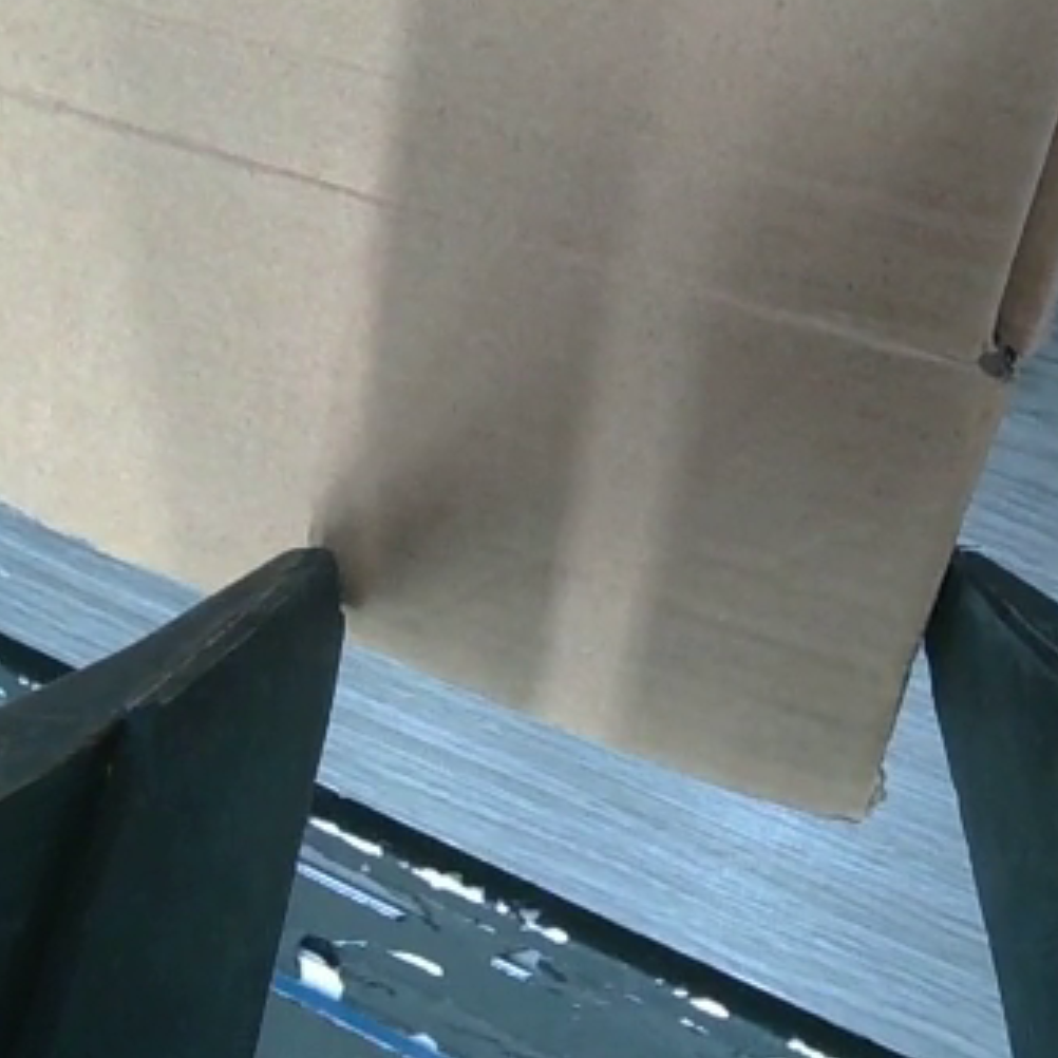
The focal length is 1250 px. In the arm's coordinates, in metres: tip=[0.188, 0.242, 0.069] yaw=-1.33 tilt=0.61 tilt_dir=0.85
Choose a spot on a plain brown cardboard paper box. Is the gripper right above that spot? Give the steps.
Plain brown cardboard paper box: at (483, 118)
Going straight down, the gripper lands at: (620, 569)
Offset right in the image: about -0.009 m
Offset up in the image: about 0.055 m
Image right, in the arm's axes = (cos(yaw), sin(yaw)) = (cos(-1.33), sin(-1.33)) = (0.238, -0.971)
Image up, in the arm's axes = (-sin(yaw), cos(yaw)) = (0.971, 0.238)
Move = offset right * image right + offset up * image up = -0.009 * (0.238, -0.971) + 0.055 * (0.971, 0.238) = (0.051, 0.022) m
Target = tip + move = (0.188, 0.242) + (0.051, 0.022) = (0.239, 0.264) m
Distance to move = sqrt(0.051^2 + 0.022^2) = 0.056 m
Lined up (within 0.02 m)? 0.056 >= 0.02, so no
